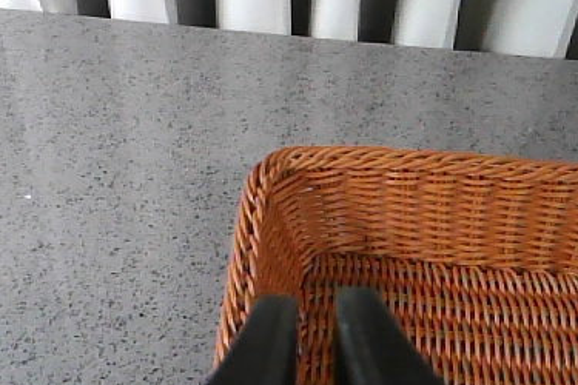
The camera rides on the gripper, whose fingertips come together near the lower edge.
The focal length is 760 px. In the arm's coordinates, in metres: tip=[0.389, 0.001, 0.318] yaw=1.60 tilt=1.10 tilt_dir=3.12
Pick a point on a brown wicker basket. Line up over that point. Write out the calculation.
Brown wicker basket: at (557, 287)
Where the gripper would land: (330, 368)
Gap right in the picture ≈ 0.161 m
Gap up in the picture ≈ 0.184 m
Picture right, in the arm's axes = (cos(yaw), sin(yaw)) = (cos(1.60), sin(1.60)) = (-0.029, 1.000)
Picture up, in the arm's axes = (-sin(yaw), cos(yaw)) = (-1.000, -0.029)
Move = gap right × picture right + gap up × picture up = 0.161 × (-0.029, 1.000) + 0.184 × (-1.000, -0.029) = (-0.189, 0.156) m
Target = tip + move = (0.389, 0.001) + (-0.189, 0.156) = (0.200, 0.157) m
Distance to move = √((-0.189)² + 0.156²) = 0.245 m
Lined up to begin with (within 0.02 m)? 0.245 ≥ 0.02, so no
